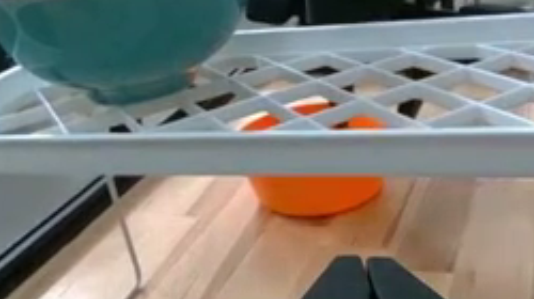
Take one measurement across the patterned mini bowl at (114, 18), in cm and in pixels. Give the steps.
Physical size ≈ 9.8 cm
Edges: (4, 47), (244, 3)
Apparent size = √((244 - 4)² + (47 - 3)²) = 244 px
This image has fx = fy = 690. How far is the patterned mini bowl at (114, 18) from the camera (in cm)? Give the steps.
Distance = focal length × physical size / apparent size = 690 × 9.8 / 244 = 27.7 cm
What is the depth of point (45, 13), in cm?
25.2
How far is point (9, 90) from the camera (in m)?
0.31
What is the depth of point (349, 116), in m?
0.24
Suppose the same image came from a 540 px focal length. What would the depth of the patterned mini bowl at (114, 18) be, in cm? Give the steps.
Distance = focal length × physical size / apparent size = 540 × 9.8 / 244 = 21.7 cm
